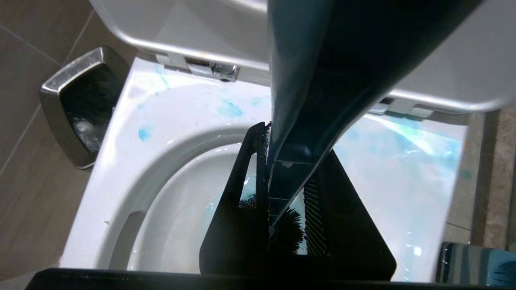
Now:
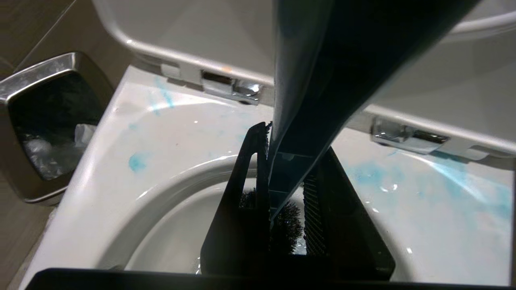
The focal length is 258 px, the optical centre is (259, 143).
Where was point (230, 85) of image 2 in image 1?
[210, 67]
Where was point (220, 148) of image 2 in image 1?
[206, 118]
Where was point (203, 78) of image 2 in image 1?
[189, 63]
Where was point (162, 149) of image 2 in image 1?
[162, 122]
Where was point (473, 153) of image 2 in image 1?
[418, 111]
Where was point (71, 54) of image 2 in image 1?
[100, 49]
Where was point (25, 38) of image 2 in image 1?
[65, 38]
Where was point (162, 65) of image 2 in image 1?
[156, 55]
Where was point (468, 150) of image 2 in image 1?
[414, 109]
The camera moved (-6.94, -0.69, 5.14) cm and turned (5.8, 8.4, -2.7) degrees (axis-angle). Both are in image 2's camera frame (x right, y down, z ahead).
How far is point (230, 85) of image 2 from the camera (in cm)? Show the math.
In image 1: (210, 67)
Lens distortion: small
Corrected for the turn = (210, 67) rotated by (-5.8, -8.4, 2.7) degrees = (174, 89)
Disparity in x = 174 - 230 = -56 px
Pixels from centre = 174 - 259 = -85 px
Depth = (focal length · move right - pixels from centre · move ahead) / disparity = (258 · (-6.94) - (-85) · 5.14) / (-56) = (-1790.52 - (-436.9)) / (-56) = -1353.62 / (-56) = 24.2 cm
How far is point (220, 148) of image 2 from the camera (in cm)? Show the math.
In image 1: (206, 118)
Lens distortion: small
Corrected for the turn = (206, 118) rotated by (-5.8, -8.4, 2.7) degrees = (166, 140)
Disparity in x = 166 - 220 = -54 px
Pixels from centre = 166 - 259 = -93 px
Depth = (focal length · move right - pixels from centre · move ahead) / disparity = (258 · (-6.94) - (-93) · 5.14) / (-54) = (-1790.52 - (-478.02)) / (-54) = -1312.5 / (-54) = 24.3 cm
